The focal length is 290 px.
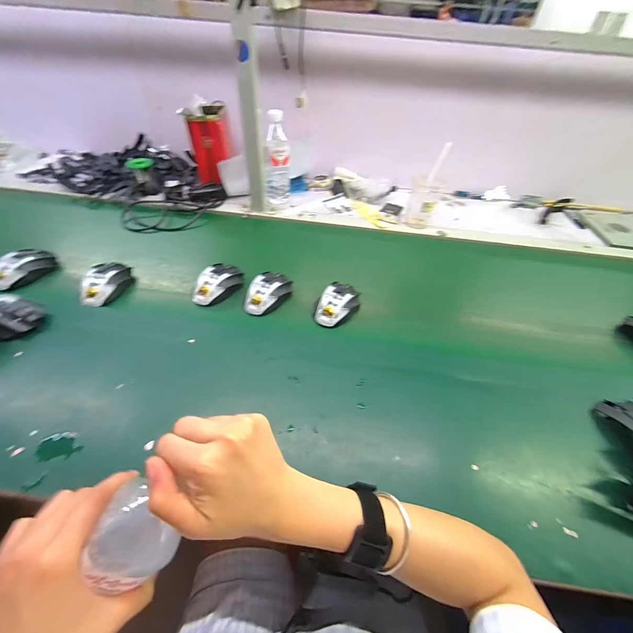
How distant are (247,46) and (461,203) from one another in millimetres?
728

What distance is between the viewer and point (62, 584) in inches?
7.47

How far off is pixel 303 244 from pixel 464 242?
0.478 m

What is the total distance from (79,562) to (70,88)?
5.033 feet

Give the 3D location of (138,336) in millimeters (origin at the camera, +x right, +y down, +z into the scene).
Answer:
(-312, 33, 517)

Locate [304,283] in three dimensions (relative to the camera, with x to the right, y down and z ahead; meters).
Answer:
(-0.040, -0.117, 1.028)

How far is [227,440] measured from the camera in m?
0.203

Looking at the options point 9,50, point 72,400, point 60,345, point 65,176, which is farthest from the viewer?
point 9,50

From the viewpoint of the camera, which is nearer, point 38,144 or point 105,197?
point 105,197

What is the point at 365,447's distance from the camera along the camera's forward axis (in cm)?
40.3

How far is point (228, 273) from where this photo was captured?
0.602 metres

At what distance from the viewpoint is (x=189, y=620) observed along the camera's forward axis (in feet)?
1.387

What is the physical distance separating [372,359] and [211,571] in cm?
67.1

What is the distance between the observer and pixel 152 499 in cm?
19.1

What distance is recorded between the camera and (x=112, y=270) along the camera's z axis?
1.913 feet

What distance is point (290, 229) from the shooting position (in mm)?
950

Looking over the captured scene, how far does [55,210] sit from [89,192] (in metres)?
0.102

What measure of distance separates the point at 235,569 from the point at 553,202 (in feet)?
3.926

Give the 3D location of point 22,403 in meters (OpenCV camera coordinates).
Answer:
(-0.412, 0.121, 0.411)

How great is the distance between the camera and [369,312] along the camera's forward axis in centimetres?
97.7

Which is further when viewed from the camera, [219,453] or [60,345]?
[60,345]

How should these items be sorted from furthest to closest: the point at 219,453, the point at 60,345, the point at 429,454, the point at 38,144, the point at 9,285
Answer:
the point at 38,144 → the point at 429,454 → the point at 9,285 → the point at 60,345 → the point at 219,453

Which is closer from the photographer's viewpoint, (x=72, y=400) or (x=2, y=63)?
(x=72, y=400)
